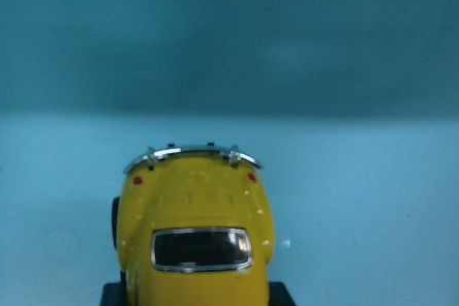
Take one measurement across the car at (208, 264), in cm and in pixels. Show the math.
Actual span ≈ 4.0 cm
Endpoints: (119, 264), (267, 264)
Span in pixels = 267 − 119 = 148 px
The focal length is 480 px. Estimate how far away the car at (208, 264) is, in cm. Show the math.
Distance from the camera = focal length × actual span ÷ span in pixels = 480 × 4.0 ÷ 148 = 13.0 cm
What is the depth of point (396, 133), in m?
0.186
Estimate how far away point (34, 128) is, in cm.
18.1
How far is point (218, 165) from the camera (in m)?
0.136
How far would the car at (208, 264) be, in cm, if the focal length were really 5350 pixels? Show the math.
Distance from the camera = focal length × actual span ÷ span in pixels = 5350 × 4.0 ÷ 148 = 144.6 cm
